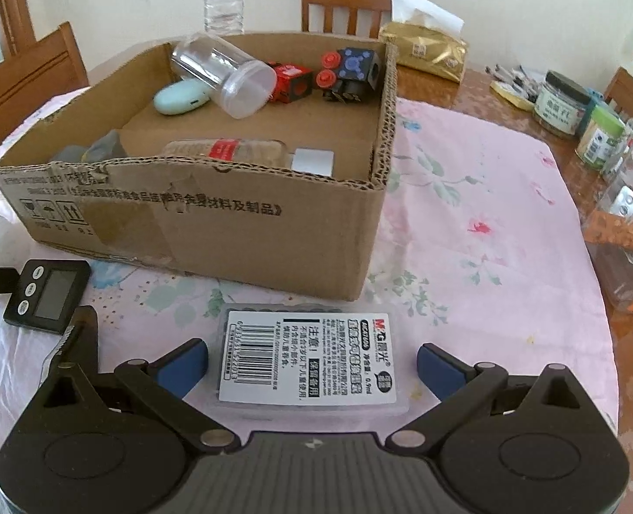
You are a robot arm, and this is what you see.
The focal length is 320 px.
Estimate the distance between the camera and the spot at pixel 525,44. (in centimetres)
84.8 cm
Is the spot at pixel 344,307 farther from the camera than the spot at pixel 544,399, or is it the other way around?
The spot at pixel 344,307
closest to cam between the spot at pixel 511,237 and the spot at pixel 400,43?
The spot at pixel 511,237
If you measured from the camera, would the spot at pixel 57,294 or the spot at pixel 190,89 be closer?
The spot at pixel 57,294
